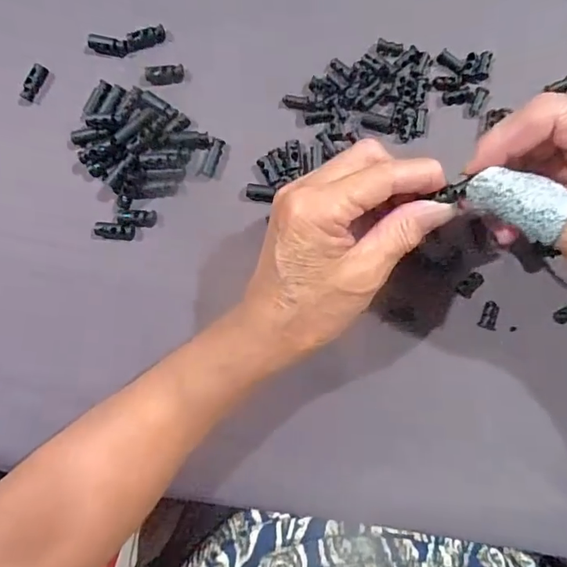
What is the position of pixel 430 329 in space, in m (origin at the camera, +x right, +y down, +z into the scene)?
(0.091, 0.028, 0.289)

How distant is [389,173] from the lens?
216mm

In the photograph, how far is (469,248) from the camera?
0.287 meters

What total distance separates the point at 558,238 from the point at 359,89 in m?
0.155

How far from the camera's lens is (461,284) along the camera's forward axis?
28.8 cm

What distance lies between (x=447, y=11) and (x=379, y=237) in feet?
1.892

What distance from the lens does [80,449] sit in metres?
0.253

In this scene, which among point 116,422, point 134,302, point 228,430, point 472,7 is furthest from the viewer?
point 472,7

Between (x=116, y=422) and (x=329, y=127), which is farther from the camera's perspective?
(x=329, y=127)

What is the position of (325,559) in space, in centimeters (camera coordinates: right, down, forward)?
(2.5, 16.2, 27.8)

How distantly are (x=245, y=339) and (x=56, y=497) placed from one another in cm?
13.1

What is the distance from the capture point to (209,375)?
233 millimetres

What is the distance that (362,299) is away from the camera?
0.737 feet

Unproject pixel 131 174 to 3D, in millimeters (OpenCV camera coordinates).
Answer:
(-96, -69, 291)

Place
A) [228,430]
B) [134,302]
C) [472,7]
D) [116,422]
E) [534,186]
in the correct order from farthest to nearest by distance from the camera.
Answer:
[472,7] → [134,302] → [228,430] → [116,422] → [534,186]

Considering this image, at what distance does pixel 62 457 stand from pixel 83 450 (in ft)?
0.050

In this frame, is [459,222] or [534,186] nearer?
[534,186]

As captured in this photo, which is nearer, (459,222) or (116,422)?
(116,422)

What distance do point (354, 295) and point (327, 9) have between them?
60.2 centimetres

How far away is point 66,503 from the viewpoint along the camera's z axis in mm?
243

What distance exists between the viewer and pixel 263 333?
227mm

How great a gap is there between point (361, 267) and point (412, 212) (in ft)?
0.130

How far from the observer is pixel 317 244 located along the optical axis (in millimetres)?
213
